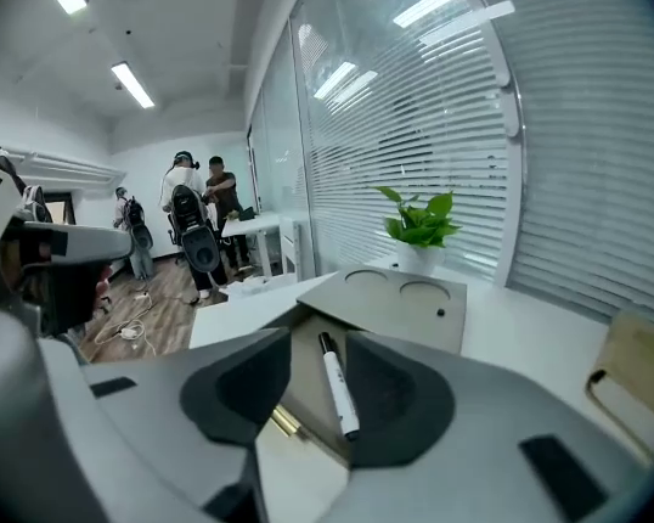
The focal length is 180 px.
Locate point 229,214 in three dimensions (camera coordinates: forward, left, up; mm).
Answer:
(2063, 1219, 568)

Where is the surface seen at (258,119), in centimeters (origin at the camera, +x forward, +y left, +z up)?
(205.1, 97.0, 198.5)

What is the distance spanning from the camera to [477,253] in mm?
385

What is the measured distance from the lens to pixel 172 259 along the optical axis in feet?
10.020

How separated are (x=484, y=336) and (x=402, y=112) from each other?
1.951 feet

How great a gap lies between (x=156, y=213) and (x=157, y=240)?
20.92 inches

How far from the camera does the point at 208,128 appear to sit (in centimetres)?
271.1

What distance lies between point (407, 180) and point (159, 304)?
2581mm

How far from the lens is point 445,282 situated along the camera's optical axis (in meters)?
0.300

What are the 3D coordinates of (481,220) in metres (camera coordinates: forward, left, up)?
(0.353, -0.367, 0.088)

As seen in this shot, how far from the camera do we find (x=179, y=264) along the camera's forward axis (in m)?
2.796

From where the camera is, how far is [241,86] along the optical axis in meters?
2.624

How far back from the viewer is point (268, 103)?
1.505 meters

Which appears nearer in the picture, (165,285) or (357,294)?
(357,294)

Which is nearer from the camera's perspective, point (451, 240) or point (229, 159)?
point (451, 240)

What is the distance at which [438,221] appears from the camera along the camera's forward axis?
1.149 ft

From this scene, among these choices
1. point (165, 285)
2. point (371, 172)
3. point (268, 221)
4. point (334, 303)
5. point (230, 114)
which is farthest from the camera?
point (230, 114)

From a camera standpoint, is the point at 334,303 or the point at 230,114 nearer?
the point at 334,303

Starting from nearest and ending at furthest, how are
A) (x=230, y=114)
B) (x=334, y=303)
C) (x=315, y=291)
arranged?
1. (x=334, y=303)
2. (x=315, y=291)
3. (x=230, y=114)

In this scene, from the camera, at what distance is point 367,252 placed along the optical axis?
801 mm

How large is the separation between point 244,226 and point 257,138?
5.855ft

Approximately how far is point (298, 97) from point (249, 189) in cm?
293.1

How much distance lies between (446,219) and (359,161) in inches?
18.70
